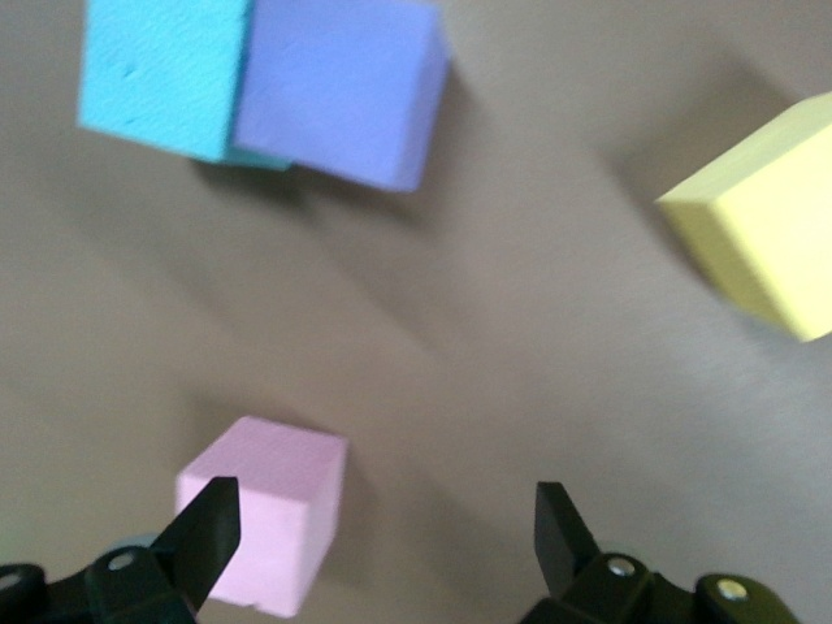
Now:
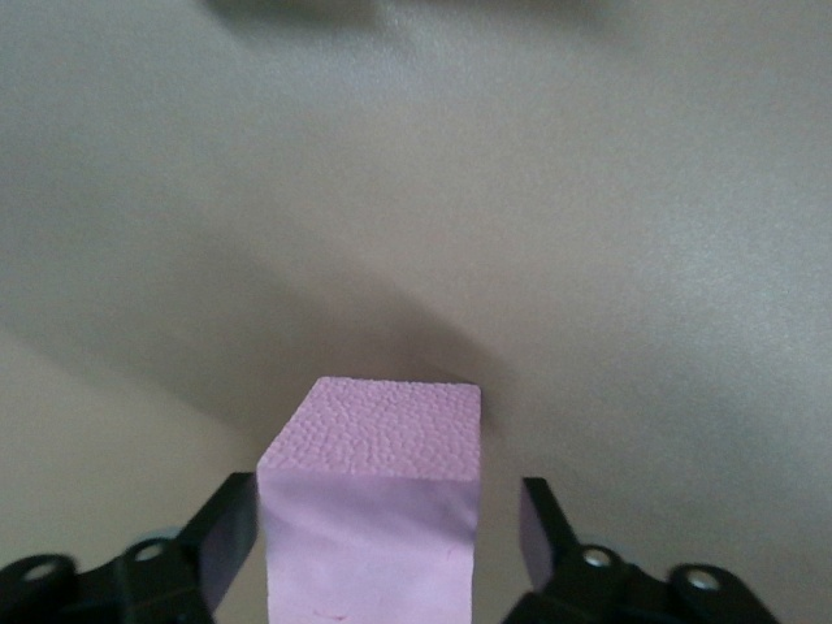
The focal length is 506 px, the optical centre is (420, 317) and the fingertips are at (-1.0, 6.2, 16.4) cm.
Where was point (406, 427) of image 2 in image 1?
[283, 461]
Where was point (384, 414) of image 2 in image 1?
[273, 449]
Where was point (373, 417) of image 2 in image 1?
[265, 451]
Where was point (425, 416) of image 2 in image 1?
[300, 455]
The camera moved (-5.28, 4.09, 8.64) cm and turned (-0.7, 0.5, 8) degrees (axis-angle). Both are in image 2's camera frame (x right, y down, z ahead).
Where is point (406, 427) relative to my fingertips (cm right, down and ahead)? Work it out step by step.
In image 1: (283, 461)
Lens distortion: small
Corrected for the turn = (283, 461) rotated by (0.7, -0.5, -8) degrees = (300, 473)
Shift in x = 300 - 406 = -106 px
Pixels from centre = 300 - 420 = -120 px
Depth = (focal length * move right - pixels from centre * move ahead) / shift = (506 * (-5.28) - (-120) * 8.64) / (-106) = (-2671.68 - (-1036.8)) / (-106) = -1634.88 / (-106) = 15.4 cm
Right of the camera = (x - centre x) * depth / focal length = (406 - 420) * 15.4 / 506 = -0.4 cm
Down from the camera = (y - centre y) * depth / focal length = (427 - 317) * 15.4 / 506 = 3.3 cm
From the fingertips = (right, down, depth) - fingertips = (-0.4, 3.3, 15.4) - (-1.0, 6.2, 16.4) = (0.6, -2.9, -1.0) cm
Between the fingers? no
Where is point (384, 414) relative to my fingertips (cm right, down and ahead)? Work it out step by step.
In image 1: (273, 449)
Lens distortion: small
Corrected for the turn = (273, 449) rotated by (0.7, -0.5, -8) degrees = (288, 462)
Shift in x = 288 - 384 = -96 px
Pixels from centre = 288 - 420 = -132 px
Depth = (focal length * move right - pixels from centre * move ahead) / shift = (506 * (-5.28) - (-132) * 8.64) / (-96) = (-2671.68 - (-1140.48)) / (-96) = -1531.2 / (-96) = 16.0 cm
Right of the camera = (x - centre x) * depth / focal length = (384 - 420) * 16.0 / 506 = -1.1 cm
Down from the camera = (y - centre y) * depth / focal length = (414 - 317) * 16.0 / 506 = 3.1 cm
From the fingertips = (right, down, depth) - fingertips = (-1.1, 3.1, 16.0) - (-1.0, 6.2, 16.4) = (-0.1, -3.1, -0.4) cm
Between the fingers? no
